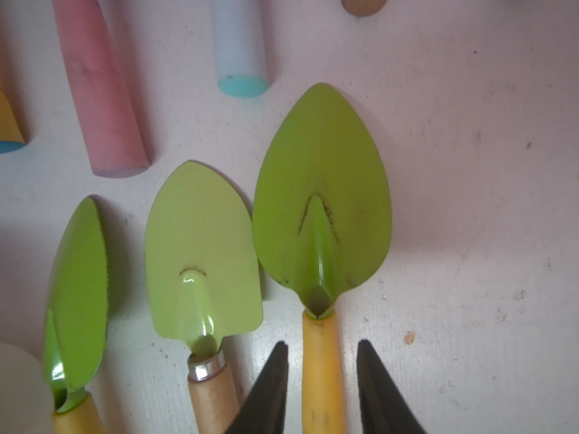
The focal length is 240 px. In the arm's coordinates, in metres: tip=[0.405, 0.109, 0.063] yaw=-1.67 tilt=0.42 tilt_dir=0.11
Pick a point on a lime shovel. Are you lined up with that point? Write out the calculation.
Lime shovel: at (322, 204)
Where the gripper would land: (326, 326)
Error right in the image ≈ -0.004 m
Error up in the image ≈ 0.056 m
Image right, in the arm's axes = (cos(yaw), sin(yaw)) = (cos(-1.67), sin(-1.67)) = (-0.099, -0.995)
Image up, in the arm's axes = (-sin(yaw), cos(yaw)) = (0.995, -0.099)
Move = error right × image right + error up × image up = -0.004 × (-0.099, -0.995) + 0.056 × (0.995, -0.099) = (0.056, -0.002) m
Target = tip + move = (0.405, 0.109) + (0.056, -0.002) = (0.461, 0.107) m
Length of the move = √(0.056² + (-0.002)²) = 0.056 m
Lined up (within 0.02 m)? 0.056 ≥ 0.02, so no
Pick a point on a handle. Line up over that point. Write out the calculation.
Handle: at (322, 375)
Where the gripper would land: (326, 326)
Error right in the image ≈ -0.002 m
Error up in the image ≈ -0.025 m
Image right, in the arm's axes = (cos(yaw), sin(yaw)) = (cos(-1.67), sin(-1.67)) = (-0.099, -0.995)
Image up, in the arm's axes = (-sin(yaw), cos(yaw)) = (0.995, -0.099)
Move = error right × image right + error up × image up = -0.002 × (-0.099, -0.995) + (-0.025) × (0.995, -0.099) = (-0.025, 0.004) m
Target = tip + move = (0.405, 0.109) + (-0.025, 0.004) = (0.380, 0.113) m
Length of the move = √((-0.025)² + 0.004²) = 0.025 m
Lined up before moving (within 0.02 m)? 0.025 ≥ 0.02, so no
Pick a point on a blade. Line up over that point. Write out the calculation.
Blade: at (78, 305)
Where the gripper would land: (326, 326)
Error right in the image ≈ -0.139 m
Error up in the image ≈ 0.002 m
Image right, in the arm's axes = (cos(yaw), sin(yaw)) = (cos(-1.67), sin(-1.67)) = (-0.099, -0.995)
Image up, in the arm's axes = (-sin(yaw), cos(yaw)) = (0.995, -0.099)
Move = error right × image right + error up × image up = -0.139 × (-0.099, -0.995) + 0.002 × (0.995, -0.099) = (0.016, 0.138) m
Target = tip + move = (0.405, 0.109) + (0.016, 0.138) = (0.421, 0.247) m
Length of the move = √(0.016² + 0.138²) = 0.139 m
Lined up before moving (within 0.02 m)? 0.139 ≥ 0.02, so no
